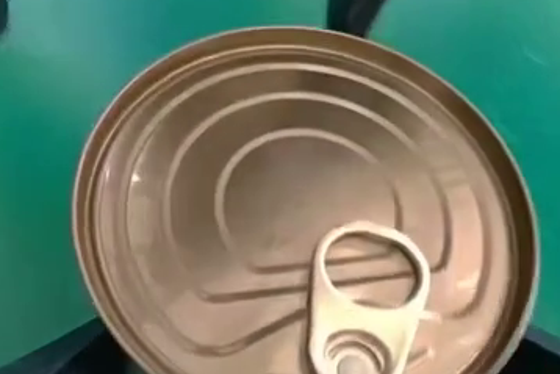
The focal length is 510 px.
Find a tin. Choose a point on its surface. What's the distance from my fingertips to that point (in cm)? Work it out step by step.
Where the fingertips would meet: pixel (316, 345), depth ≈ 10.9 cm
Tin: pixel (308, 255), depth ≈ 8.6 cm
Forward = object depth - fingertip depth = 8.6 - 10.9 = -2.3 cm
Right of the fingertips ≈ -0.4 cm
Down from the fingertips ≈ -1.9 cm
Total distance = sqrt(forward^2 + right^2 + down^2) = sqrt((-2.3)^2 + (-0.4)^2 + (-1.9)^2) = 3.0 cm
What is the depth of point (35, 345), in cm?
10.2
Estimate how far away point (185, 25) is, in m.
0.144
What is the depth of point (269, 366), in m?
0.080
